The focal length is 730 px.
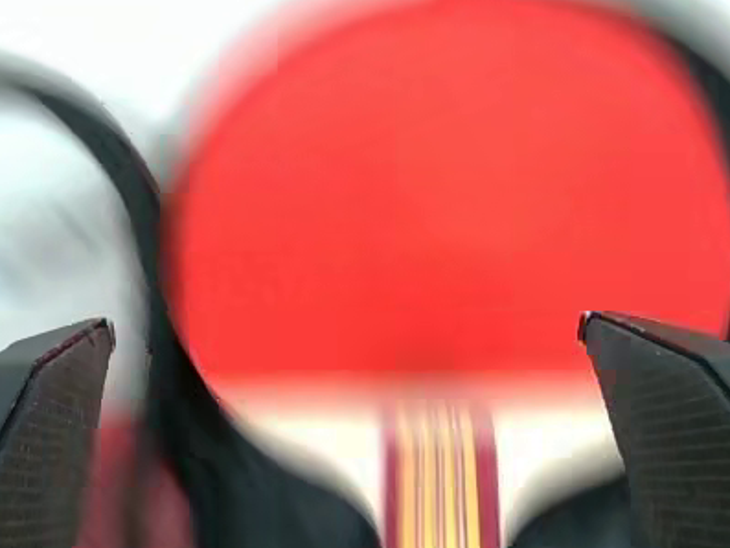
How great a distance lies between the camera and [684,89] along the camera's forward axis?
218 mm

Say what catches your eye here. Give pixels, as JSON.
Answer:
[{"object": "paddle", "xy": [444, 227]}]

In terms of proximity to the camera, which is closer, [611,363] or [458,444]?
[611,363]

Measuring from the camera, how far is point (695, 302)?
0.625 feet

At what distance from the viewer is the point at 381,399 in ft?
0.615

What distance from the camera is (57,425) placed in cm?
7.7

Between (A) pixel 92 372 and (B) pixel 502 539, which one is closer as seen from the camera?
(A) pixel 92 372

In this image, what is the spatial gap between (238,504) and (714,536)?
4.92 inches

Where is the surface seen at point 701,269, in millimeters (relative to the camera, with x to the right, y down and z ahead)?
(84, -1, 194)

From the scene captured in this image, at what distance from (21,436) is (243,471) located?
0.121 meters

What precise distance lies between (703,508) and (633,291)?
11.8cm

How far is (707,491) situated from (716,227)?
5.34 inches

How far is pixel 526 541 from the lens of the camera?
0.550 feet

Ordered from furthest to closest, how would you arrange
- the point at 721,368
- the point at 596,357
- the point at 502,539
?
the point at 502,539 > the point at 596,357 > the point at 721,368

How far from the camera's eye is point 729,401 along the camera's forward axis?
0.252 feet

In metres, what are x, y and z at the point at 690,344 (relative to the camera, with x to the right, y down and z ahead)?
(0.036, 0.008, 0.087)

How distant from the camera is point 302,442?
0.185m

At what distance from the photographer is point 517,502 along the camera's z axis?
0.564 ft
